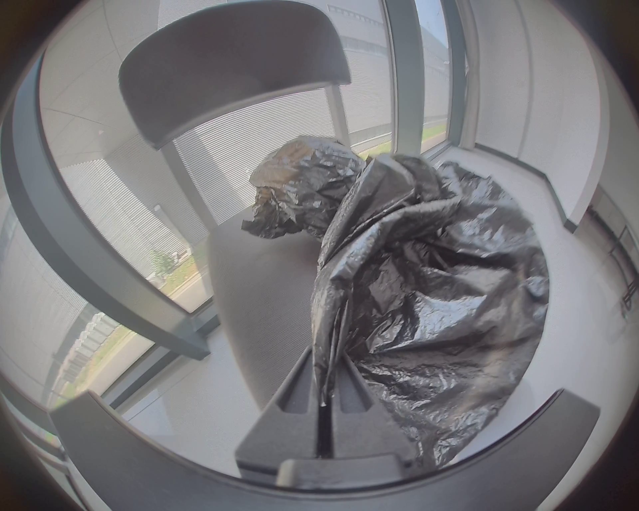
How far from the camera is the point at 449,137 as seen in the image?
5.038 ft

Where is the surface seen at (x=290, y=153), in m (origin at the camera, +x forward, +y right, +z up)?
(0.139, -0.026, 0.092)

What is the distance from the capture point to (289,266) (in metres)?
0.170

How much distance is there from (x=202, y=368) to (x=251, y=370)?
0.628m

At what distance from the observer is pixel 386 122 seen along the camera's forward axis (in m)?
0.814

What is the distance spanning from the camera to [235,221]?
0.834 ft

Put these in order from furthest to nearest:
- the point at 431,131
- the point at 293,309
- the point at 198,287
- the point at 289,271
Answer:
the point at 431,131
the point at 198,287
the point at 289,271
the point at 293,309

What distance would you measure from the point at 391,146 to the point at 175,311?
1417 millimetres

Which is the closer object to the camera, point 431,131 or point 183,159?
point 183,159

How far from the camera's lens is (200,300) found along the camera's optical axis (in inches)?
23.54

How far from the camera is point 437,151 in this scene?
52.75 inches

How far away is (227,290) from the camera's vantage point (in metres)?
0.169

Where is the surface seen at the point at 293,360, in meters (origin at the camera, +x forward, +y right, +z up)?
(0.113, -0.019, -0.076)

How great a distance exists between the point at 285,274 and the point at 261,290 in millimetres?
27

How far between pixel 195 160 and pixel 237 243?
0.159 metres

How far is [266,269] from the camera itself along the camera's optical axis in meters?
0.174

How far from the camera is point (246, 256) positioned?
19.3 cm

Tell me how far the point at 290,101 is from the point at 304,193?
0.295 meters

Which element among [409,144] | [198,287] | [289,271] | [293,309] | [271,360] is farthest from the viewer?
[409,144]

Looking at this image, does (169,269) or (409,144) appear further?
(409,144)

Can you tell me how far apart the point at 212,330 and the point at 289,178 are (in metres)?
0.700

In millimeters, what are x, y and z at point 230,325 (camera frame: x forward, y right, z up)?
(145, -84, -65)

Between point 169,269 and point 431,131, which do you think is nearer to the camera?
point 169,269
